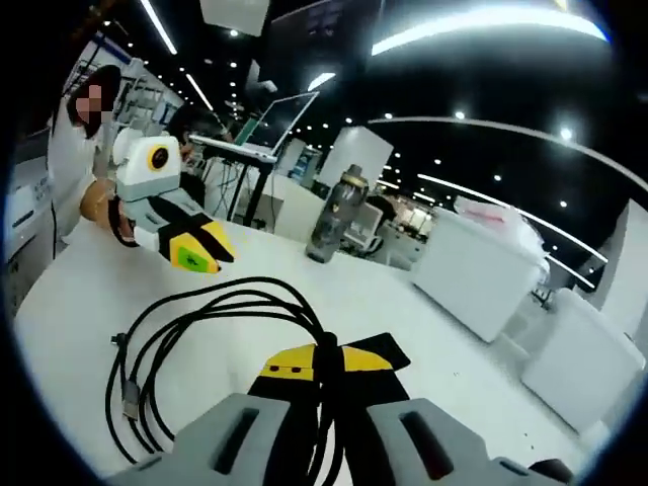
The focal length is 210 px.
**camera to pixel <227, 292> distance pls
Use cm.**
25 cm

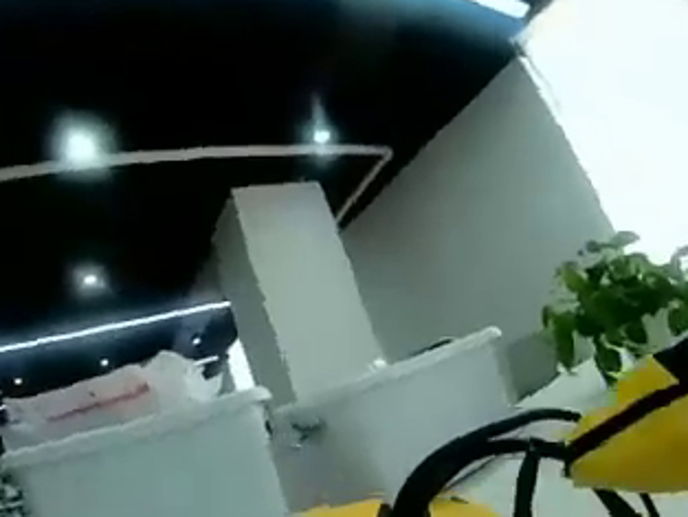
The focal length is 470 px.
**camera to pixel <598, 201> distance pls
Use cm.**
242 cm

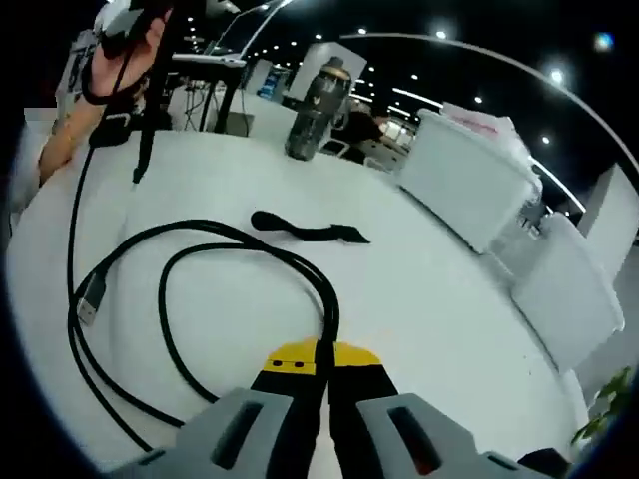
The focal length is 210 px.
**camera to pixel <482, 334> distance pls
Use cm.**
21 cm

